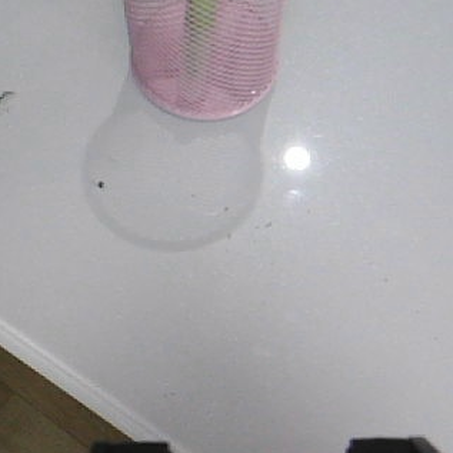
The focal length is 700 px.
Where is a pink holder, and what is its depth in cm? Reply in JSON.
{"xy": [202, 33], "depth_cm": 31.8}
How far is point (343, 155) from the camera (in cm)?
37.5
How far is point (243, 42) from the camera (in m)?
0.331
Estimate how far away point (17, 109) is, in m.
0.377
